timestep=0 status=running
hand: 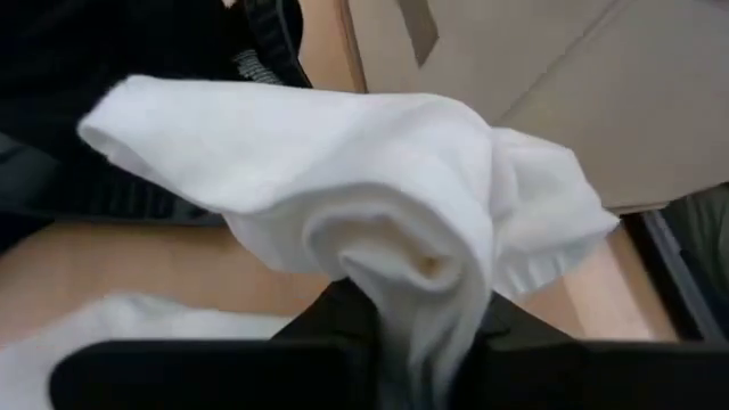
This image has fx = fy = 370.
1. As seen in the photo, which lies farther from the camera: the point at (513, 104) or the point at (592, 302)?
The point at (592, 302).
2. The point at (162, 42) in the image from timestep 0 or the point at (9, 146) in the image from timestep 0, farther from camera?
The point at (162, 42) in the image from timestep 0.
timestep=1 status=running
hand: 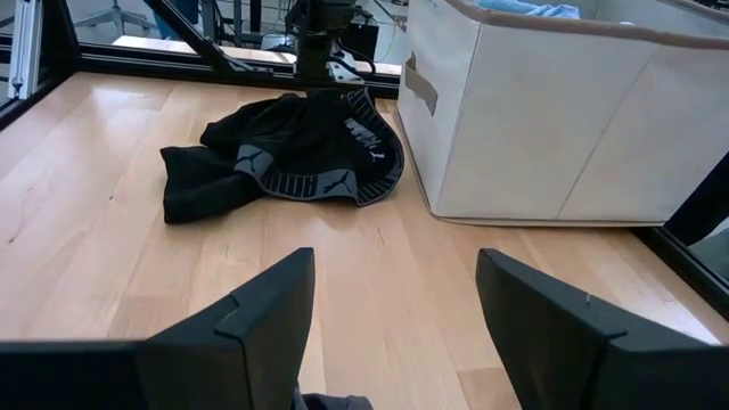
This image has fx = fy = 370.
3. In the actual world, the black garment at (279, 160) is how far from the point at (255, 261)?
11.5 centimetres.
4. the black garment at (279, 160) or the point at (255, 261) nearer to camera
The point at (255, 261).
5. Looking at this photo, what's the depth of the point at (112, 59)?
54.6 centimetres.
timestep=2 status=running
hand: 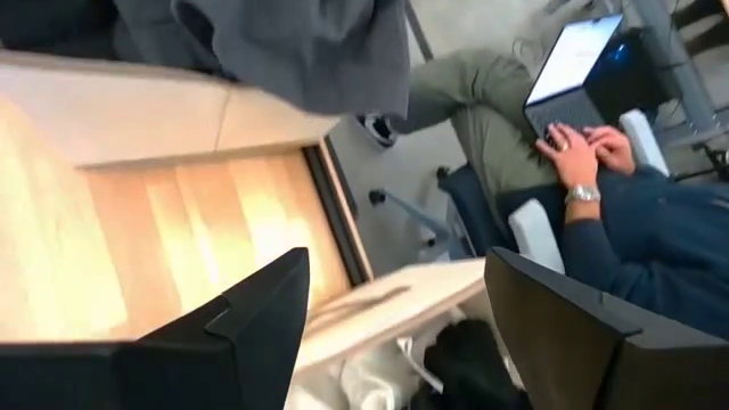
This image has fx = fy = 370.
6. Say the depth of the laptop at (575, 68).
95.9 centimetres.
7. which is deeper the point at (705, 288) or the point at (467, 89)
The point at (467, 89).
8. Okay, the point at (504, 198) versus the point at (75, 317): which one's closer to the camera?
The point at (75, 317).
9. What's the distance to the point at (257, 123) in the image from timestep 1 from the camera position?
39.8 centimetres.
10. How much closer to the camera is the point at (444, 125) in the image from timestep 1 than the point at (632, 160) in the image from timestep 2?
59.5 centimetres.
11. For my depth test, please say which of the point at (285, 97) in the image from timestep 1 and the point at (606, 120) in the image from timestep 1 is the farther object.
The point at (285, 97) in the image from timestep 1.
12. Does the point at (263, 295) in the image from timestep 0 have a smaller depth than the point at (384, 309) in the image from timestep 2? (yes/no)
Yes.
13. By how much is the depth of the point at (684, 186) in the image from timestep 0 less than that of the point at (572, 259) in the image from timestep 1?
10.6 centimetres.
